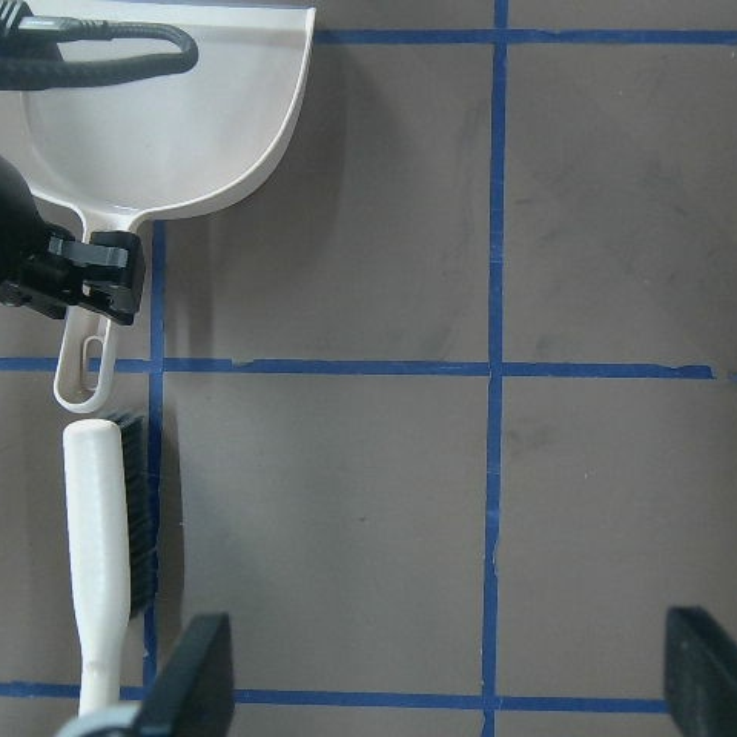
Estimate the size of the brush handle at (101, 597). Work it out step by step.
Actual span ≈ 18.4 cm
Edge pixels: (91, 419), (108, 706)
Apparent span = √((108 - 91)² + (706 - 419)²) = 288 px
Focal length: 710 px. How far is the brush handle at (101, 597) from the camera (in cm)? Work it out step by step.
Distance = focal length × actual span / apparent span = 710 × 18.4 / 288 = 45.4 cm
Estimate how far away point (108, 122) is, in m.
0.512
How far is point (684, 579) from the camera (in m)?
0.502
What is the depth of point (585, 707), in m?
0.503
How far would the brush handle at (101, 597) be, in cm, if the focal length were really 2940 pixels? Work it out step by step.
Distance = focal length × actual span / apparent span = 2940 × 18.4 / 288 = 187.8 cm
